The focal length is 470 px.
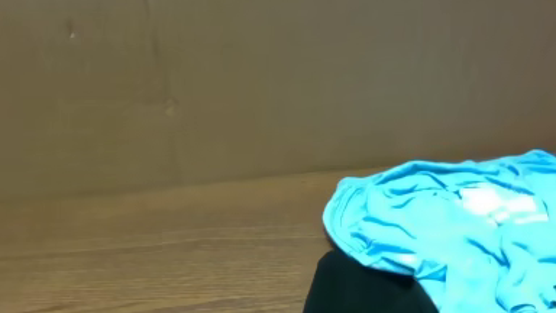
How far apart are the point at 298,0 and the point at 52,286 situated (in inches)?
16.03

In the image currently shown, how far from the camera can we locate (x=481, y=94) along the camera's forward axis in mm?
609

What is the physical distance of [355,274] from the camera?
15.94 inches

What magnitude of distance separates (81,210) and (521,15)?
0.571 meters

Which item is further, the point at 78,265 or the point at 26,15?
the point at 26,15

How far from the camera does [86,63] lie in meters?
0.564

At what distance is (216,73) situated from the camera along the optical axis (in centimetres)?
57.9

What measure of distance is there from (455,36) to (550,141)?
188 mm

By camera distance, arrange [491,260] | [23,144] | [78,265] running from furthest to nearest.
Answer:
1. [23,144]
2. [78,265]
3. [491,260]

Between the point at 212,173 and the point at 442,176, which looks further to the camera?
the point at 212,173

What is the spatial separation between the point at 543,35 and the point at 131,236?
51.7cm

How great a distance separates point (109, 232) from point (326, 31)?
1.133 feet

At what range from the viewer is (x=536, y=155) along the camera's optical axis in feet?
1.888

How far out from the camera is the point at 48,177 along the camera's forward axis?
0.628 m

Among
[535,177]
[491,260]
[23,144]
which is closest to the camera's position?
[491,260]

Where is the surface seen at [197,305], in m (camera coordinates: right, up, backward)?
(-0.070, -0.130, -0.397)

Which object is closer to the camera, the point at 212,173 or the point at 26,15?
the point at 26,15

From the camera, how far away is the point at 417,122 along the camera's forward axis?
62.0cm

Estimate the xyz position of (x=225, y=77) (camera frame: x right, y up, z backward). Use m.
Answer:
(-0.067, 0.096, -0.581)

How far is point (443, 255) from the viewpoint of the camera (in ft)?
1.326

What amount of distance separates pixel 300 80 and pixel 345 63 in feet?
0.181

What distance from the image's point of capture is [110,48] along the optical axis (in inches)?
21.98

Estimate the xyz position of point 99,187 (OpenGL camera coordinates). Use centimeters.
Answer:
(-25.4, -4.4, -63.8)
